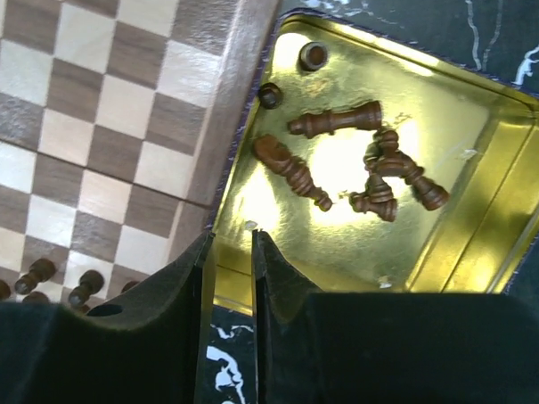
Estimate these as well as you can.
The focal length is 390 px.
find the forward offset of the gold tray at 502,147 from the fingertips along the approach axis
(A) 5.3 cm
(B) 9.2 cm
(B) 9.2 cm
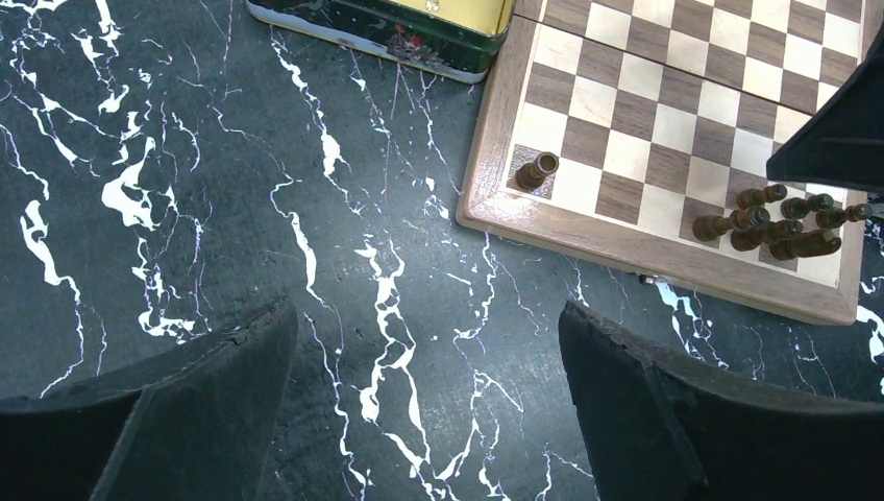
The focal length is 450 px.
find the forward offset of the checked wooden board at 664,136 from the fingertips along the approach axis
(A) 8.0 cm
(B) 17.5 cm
(B) 17.5 cm
